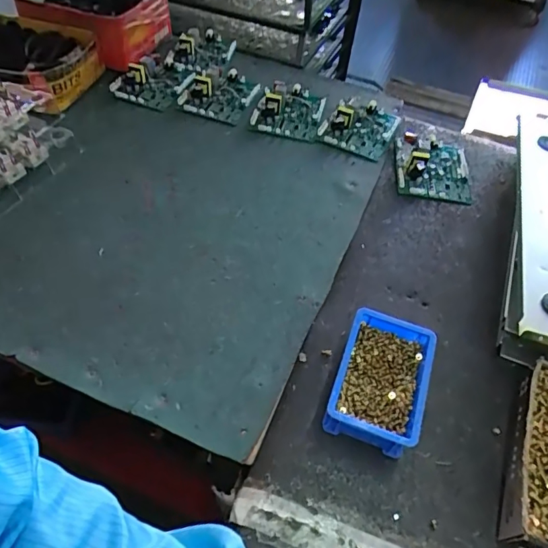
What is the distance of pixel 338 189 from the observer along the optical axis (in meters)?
0.813

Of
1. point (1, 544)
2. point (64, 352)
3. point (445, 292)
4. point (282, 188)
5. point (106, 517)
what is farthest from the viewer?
point (282, 188)

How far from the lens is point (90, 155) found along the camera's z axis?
83.1 cm

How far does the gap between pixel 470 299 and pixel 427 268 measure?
0.250 ft

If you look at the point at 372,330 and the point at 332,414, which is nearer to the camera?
the point at 332,414

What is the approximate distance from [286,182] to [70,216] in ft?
1.158

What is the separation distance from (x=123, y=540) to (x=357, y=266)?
0.489m

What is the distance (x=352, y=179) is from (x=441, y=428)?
44.3cm

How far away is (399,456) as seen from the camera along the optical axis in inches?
21.16

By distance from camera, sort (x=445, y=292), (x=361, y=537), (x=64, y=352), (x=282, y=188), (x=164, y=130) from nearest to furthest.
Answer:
(x=361, y=537) → (x=64, y=352) → (x=445, y=292) → (x=282, y=188) → (x=164, y=130)

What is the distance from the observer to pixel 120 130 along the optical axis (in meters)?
0.870

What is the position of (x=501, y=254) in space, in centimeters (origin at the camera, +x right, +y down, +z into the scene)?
(35.7, -3.0, 75.5)

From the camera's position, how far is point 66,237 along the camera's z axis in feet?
2.440

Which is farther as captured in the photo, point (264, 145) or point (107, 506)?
point (264, 145)

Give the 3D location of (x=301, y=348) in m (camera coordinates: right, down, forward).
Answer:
(0.035, 0.095, 0.616)

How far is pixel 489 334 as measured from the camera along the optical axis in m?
0.655

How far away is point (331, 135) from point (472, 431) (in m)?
0.562

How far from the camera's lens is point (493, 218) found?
824 millimetres

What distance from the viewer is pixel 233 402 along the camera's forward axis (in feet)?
1.864

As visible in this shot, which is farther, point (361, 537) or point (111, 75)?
point (111, 75)

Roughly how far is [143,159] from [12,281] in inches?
12.80

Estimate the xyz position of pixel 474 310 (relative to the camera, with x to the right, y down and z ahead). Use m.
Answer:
(0.283, 0.052, 0.679)

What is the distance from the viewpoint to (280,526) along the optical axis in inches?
19.10
